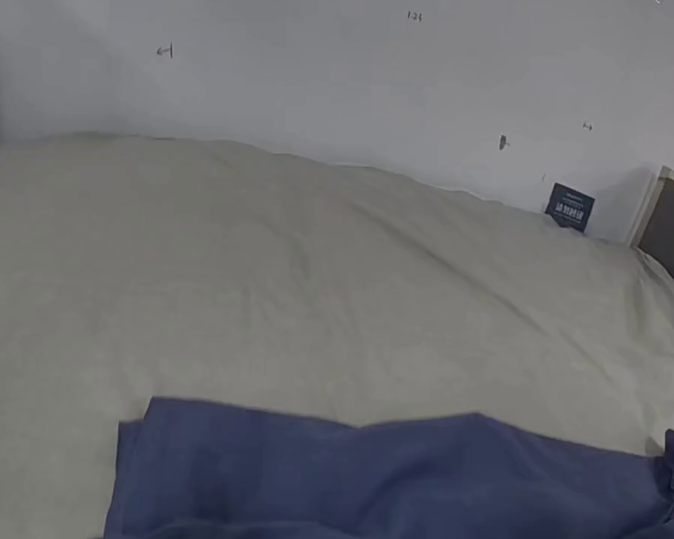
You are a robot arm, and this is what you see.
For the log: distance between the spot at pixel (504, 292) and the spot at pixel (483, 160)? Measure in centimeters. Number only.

79.4

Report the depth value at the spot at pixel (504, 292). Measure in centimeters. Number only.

57.8

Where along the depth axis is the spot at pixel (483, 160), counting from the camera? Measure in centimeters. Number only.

125.1

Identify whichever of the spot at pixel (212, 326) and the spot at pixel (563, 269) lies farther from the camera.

spot at pixel (563, 269)

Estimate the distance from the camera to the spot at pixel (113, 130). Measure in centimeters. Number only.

112.9

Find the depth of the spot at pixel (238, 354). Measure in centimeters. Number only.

33.6

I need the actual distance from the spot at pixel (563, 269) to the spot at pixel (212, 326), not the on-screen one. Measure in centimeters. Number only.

69.4

